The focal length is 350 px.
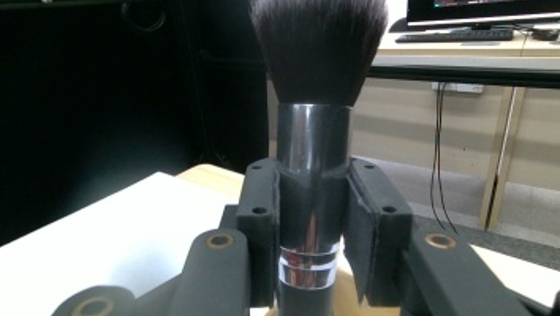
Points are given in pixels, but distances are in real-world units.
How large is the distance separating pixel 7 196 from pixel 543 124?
1641 mm

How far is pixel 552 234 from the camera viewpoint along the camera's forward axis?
4.277 feet

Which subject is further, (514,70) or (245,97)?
(245,97)

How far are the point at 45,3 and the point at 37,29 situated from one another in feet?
0.295

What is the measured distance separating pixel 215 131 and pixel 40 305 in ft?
3.926

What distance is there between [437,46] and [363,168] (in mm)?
1339

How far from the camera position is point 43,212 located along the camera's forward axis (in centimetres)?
98.8

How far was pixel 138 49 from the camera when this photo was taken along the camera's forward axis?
1315 mm

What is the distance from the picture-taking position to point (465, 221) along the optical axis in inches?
57.30

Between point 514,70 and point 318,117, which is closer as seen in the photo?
point 318,117

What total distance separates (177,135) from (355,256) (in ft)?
4.827

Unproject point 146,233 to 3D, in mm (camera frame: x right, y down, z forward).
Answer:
(-184, 104, 471)

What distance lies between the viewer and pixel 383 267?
0.075 meters

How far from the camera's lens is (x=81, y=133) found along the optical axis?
3.608ft

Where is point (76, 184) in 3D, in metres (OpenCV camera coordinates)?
(-0.641, 0.083, 1.078)

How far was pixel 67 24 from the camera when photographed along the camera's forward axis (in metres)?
1.092

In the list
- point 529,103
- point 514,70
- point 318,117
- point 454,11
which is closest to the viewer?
point 318,117

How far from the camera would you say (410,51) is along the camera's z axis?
1262mm

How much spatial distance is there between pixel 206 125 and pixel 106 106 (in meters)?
0.423

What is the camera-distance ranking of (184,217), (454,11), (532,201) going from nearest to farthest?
(184,217), (532,201), (454,11)

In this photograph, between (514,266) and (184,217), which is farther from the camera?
(184,217)

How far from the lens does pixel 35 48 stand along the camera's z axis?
39.80 inches

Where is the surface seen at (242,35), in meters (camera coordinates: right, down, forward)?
(-0.145, -0.478, 1.348)
